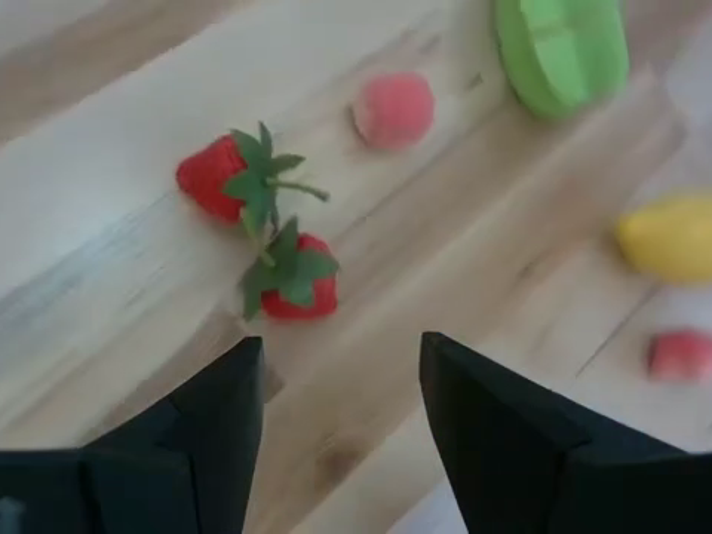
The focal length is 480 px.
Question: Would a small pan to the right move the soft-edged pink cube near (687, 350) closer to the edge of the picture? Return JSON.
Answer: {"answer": "no"}

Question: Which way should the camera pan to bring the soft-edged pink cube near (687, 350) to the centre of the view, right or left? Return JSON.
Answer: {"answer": "right"}

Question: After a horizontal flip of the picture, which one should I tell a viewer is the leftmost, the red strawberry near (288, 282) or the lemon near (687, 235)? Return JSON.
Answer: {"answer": "the lemon"}

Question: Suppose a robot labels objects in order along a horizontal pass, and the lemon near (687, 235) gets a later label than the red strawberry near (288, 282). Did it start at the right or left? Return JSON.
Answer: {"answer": "left"}

